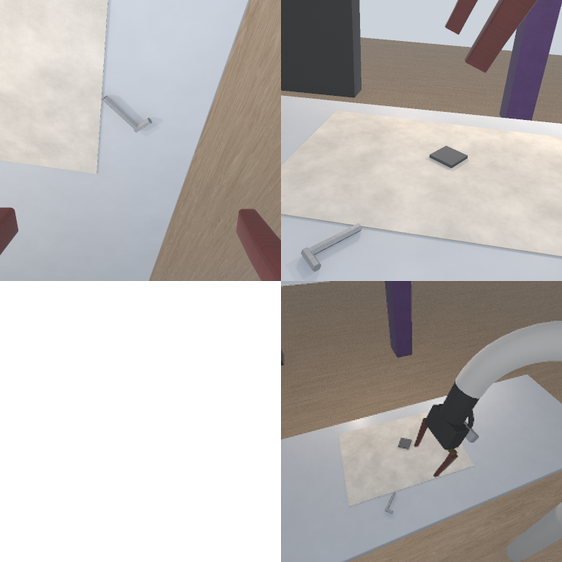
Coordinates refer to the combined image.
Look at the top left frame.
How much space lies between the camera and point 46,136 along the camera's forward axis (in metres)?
0.395

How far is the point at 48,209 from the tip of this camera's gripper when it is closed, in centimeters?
46.2

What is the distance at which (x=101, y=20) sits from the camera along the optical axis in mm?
279

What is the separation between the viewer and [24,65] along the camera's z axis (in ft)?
1.049

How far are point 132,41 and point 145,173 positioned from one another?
0.221 meters

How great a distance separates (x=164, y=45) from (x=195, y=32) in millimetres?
35

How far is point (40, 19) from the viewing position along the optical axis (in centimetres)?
28.2

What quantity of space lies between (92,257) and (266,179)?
1078 millimetres

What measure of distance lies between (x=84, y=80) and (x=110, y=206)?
27.3 cm

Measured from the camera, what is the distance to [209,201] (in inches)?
60.81

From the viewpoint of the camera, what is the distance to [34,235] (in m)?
0.605

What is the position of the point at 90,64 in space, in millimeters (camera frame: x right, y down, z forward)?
(-59, -89, 313)

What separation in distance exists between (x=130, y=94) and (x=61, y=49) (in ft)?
0.310

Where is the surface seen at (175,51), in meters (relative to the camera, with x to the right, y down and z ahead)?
(0.040, -0.101, 0.296)

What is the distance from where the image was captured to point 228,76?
1.001 meters

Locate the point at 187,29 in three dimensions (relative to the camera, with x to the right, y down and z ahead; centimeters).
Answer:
(5.1, -11.9, 27.9)

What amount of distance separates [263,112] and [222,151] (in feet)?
0.898

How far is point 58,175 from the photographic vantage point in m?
0.456

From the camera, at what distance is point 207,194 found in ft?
4.918
